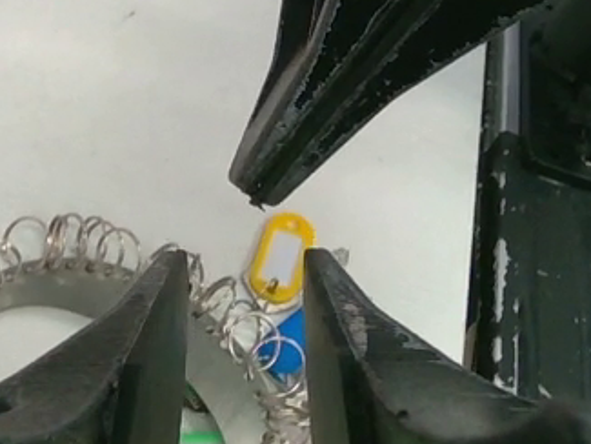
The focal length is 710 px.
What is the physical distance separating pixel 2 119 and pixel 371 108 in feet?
0.809

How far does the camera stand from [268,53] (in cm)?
39.3

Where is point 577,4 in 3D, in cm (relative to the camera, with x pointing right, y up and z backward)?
(15.7, 12.2, -39.7)

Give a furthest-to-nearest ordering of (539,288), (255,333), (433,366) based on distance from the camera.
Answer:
(539,288) > (255,333) > (433,366)

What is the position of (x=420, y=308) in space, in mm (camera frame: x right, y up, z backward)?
(55, -38, -321)

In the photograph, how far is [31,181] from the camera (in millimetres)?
307

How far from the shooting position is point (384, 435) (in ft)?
0.211

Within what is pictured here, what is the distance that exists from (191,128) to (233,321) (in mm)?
105

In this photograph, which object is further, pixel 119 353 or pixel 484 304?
pixel 484 304

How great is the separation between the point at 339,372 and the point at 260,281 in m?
0.216

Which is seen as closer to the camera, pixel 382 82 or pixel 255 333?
pixel 382 82

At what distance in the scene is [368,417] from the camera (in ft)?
0.238

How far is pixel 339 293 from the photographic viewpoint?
11.6cm

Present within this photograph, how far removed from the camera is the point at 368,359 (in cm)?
9.0

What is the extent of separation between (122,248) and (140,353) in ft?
0.708

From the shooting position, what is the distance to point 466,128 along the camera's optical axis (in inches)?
15.61

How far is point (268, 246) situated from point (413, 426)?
0.257 m

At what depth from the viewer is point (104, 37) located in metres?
0.369

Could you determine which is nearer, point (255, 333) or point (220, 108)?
point (255, 333)

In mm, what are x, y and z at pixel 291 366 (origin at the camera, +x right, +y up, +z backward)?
(-2, -57, -286)

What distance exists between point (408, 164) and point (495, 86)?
96 millimetres

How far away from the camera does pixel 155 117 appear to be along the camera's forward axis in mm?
346

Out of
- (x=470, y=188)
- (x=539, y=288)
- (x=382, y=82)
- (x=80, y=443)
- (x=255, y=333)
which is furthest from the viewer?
(x=470, y=188)
